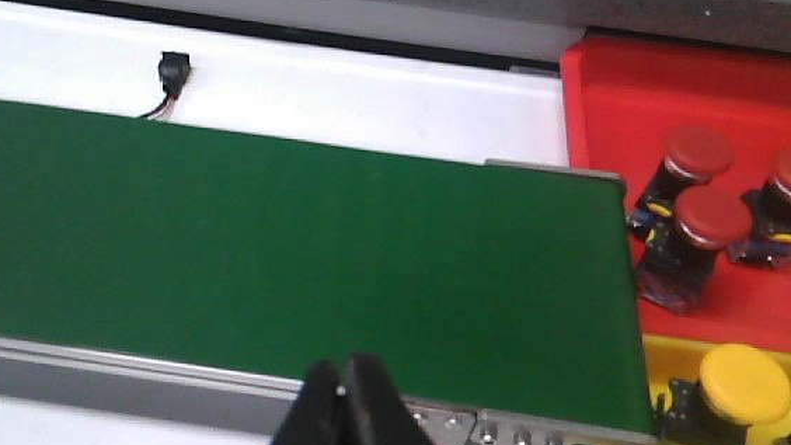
How much jaw opening does the red button at column 711, row 215 require? I need it in metres. Leave out the unit. 0.035
the depth at the red button at column 711, row 215? I need it in metres. Leave out the unit. 0.361
